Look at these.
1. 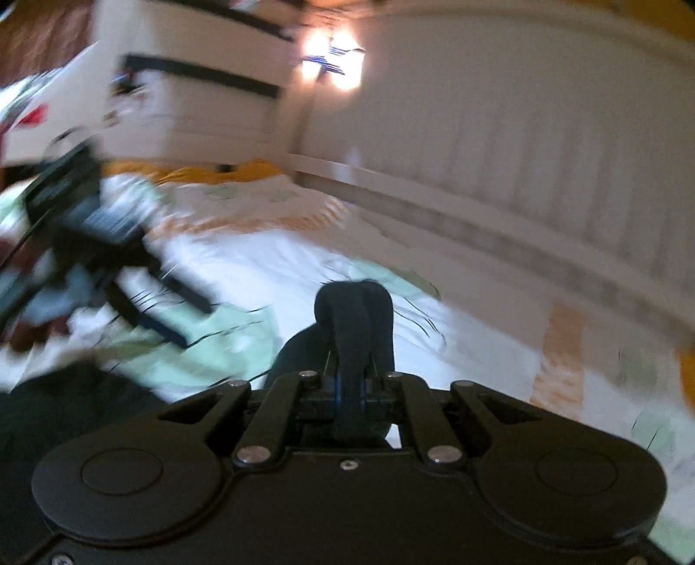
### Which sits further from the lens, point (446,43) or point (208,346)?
point (446,43)

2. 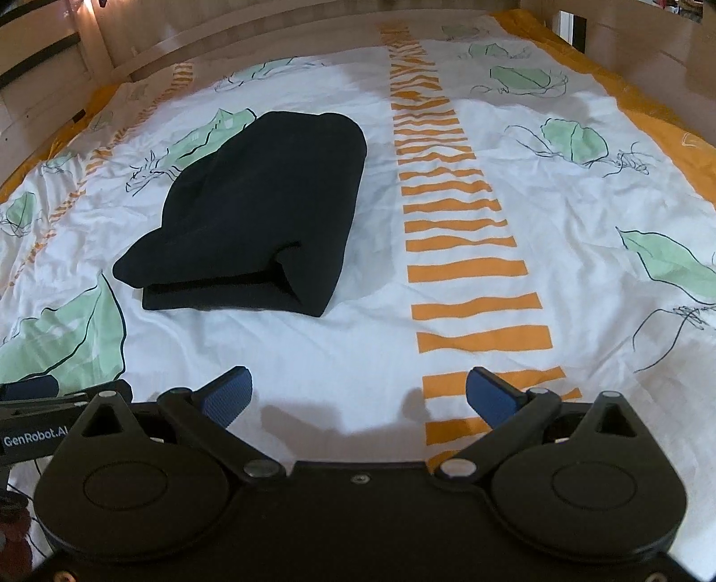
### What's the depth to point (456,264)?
25.6 centimeters

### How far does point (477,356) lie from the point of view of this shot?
20.7 centimeters

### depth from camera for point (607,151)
32.7 centimeters

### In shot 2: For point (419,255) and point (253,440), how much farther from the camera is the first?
7.1 centimeters

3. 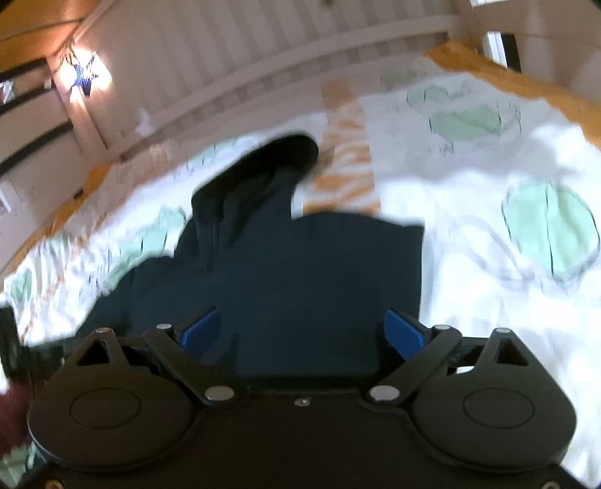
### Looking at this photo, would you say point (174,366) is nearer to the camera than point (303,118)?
yes

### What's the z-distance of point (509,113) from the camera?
30.8 centimeters

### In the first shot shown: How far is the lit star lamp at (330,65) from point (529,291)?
119.4 centimeters

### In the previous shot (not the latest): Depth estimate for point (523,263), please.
24.6 centimeters

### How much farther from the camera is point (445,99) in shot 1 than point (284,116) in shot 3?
15.4 centimeters

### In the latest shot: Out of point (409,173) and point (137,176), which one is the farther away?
point (137,176)

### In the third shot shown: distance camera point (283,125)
72.5 centimeters

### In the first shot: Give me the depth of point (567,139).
73.7 centimeters

